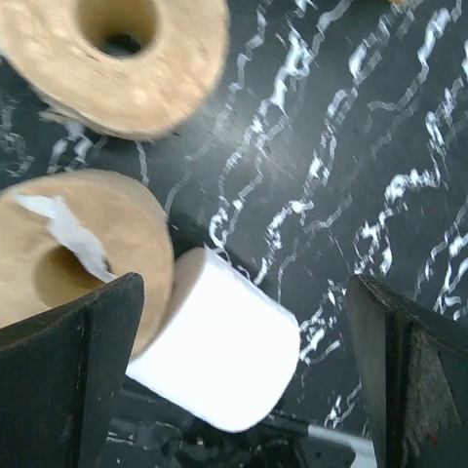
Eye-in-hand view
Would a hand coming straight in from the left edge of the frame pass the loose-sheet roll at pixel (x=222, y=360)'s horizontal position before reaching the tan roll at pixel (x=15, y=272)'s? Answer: No
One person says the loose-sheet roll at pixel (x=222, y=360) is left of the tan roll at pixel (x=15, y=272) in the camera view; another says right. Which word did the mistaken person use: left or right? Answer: Left
